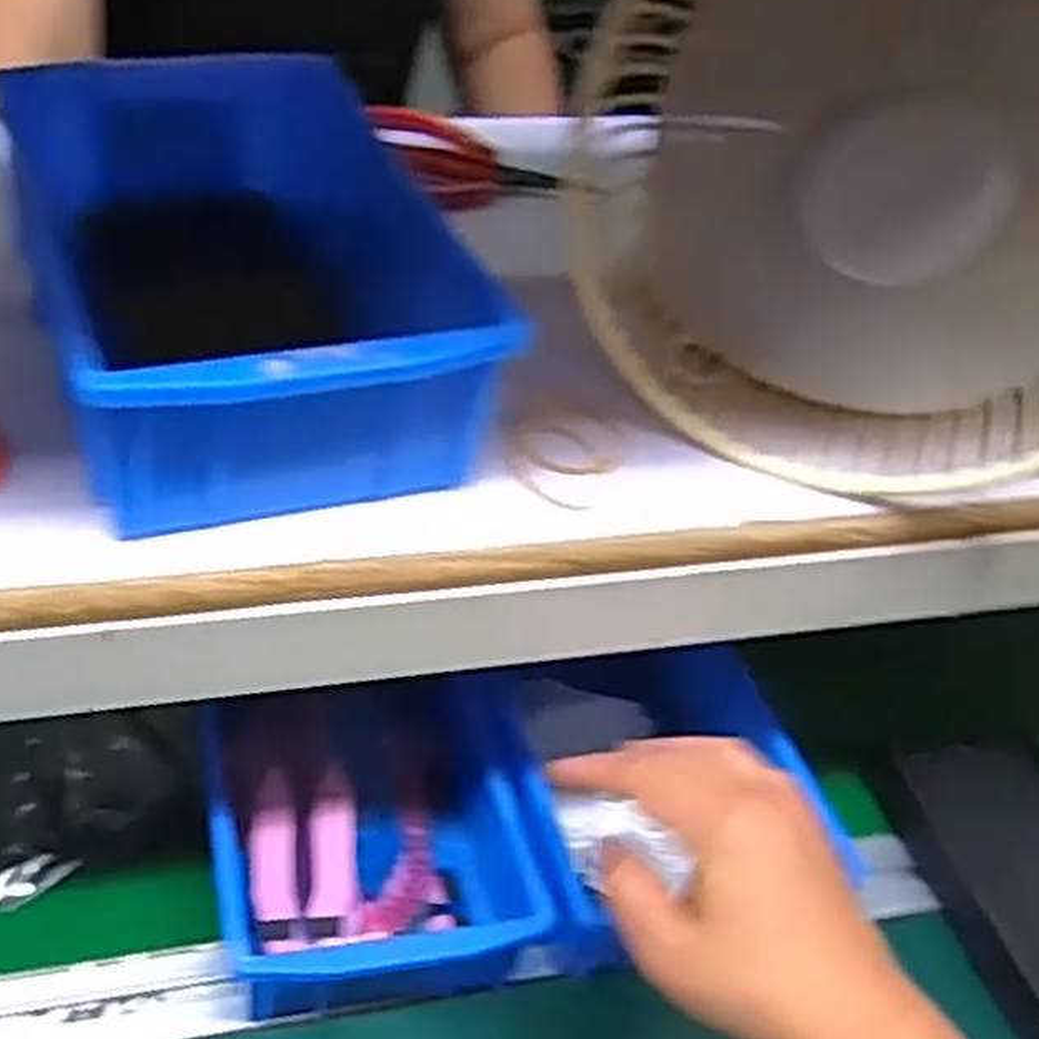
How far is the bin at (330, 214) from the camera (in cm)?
39.9
